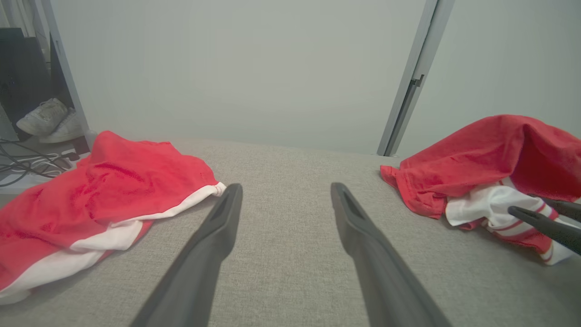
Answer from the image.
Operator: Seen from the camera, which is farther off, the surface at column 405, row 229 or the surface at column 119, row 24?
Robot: surface at column 119, row 24
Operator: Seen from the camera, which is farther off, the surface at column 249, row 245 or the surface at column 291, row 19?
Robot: surface at column 291, row 19
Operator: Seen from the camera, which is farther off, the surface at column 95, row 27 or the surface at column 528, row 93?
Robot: surface at column 528, row 93
